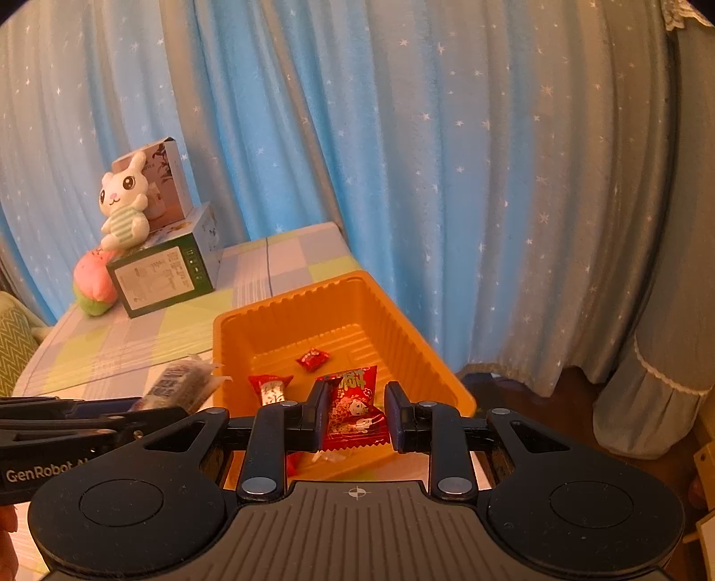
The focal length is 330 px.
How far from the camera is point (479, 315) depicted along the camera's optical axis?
107.8cm

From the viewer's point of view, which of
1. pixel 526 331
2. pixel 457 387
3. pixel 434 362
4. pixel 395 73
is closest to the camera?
pixel 457 387

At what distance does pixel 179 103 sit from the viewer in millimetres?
611

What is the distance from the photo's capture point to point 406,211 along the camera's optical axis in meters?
0.85

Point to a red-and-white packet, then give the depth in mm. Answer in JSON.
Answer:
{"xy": [271, 389], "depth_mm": 342}

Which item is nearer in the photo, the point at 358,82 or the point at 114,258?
the point at 114,258

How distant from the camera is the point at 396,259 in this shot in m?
0.97

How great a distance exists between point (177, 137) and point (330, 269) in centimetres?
59.5

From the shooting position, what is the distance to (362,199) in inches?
33.59

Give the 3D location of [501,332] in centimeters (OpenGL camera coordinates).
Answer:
(51.7, -8.1, -112.0)

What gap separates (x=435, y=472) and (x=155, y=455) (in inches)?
2.42

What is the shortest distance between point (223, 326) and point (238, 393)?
103 mm

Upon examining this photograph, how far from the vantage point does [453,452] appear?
7.0 centimetres

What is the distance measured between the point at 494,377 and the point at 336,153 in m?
1.03

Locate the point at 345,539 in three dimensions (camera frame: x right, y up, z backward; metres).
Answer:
(-0.002, -0.037, -0.045)

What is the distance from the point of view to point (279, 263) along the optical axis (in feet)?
2.17

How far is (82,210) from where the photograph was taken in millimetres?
795

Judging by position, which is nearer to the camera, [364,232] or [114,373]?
[114,373]

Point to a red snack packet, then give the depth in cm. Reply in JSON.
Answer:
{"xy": [353, 411], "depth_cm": 13.1}

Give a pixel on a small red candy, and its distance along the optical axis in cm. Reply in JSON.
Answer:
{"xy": [313, 359], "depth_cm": 39.7}
